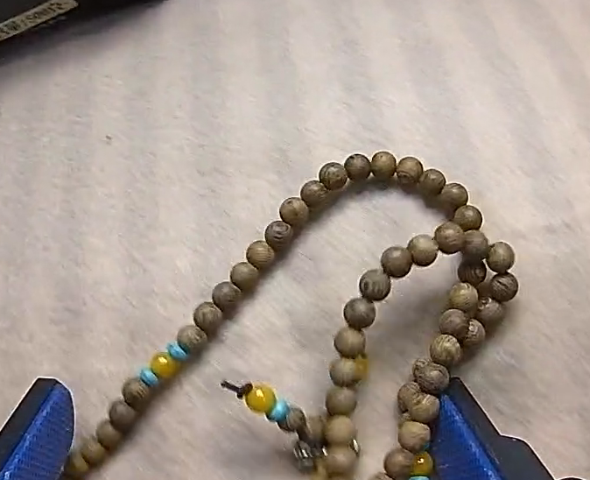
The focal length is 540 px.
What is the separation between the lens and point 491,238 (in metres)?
0.12

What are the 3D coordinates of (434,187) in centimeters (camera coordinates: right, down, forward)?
(3.4, -1.3, 12.7)

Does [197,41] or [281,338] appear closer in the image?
[281,338]

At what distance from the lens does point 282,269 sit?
5.08 inches

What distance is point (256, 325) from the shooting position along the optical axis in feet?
0.41

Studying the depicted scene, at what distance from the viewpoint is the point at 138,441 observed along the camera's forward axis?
11.9 cm

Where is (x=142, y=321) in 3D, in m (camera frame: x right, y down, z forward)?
(-0.038, 0.020, 0.130)

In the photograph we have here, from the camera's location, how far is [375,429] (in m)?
0.11

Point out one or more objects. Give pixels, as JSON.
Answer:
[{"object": "wooden bead necklace", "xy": [344, 360]}]

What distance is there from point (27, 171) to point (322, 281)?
0.10 meters

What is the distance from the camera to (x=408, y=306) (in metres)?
0.12

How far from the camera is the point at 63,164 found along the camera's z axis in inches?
6.06

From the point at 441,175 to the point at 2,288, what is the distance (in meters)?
0.13

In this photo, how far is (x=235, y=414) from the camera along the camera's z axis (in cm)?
11.8

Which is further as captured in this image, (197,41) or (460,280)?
(197,41)

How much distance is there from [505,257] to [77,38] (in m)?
0.16

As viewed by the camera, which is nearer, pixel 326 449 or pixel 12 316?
pixel 326 449

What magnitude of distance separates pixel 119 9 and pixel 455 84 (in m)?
0.12
